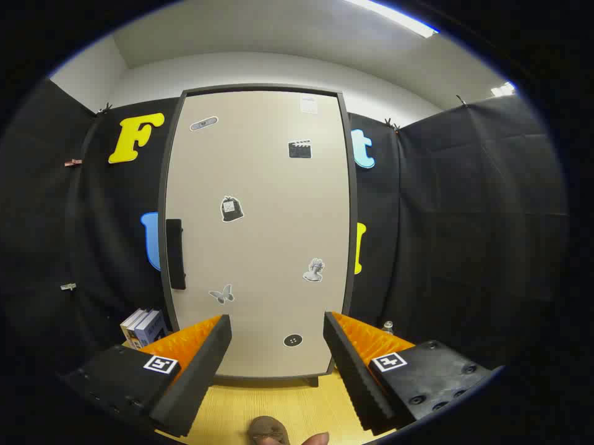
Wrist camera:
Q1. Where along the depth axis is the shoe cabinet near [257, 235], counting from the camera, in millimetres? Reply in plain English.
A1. The range from the camera to the shoe cabinet near [257, 235] is 326 millimetres.

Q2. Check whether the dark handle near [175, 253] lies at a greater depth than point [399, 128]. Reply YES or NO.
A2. NO

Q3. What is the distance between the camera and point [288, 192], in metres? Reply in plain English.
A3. The distance between the lens and point [288, 192] is 0.338 metres.

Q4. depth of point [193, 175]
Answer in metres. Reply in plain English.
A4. In this image, the depth of point [193, 175] is roughly 0.304 metres.

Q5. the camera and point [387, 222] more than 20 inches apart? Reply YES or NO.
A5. YES

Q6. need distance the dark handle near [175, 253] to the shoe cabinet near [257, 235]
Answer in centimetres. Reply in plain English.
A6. The vector from the dark handle near [175, 253] to the shoe cabinet near [257, 235] has a length of 14.7 centimetres.

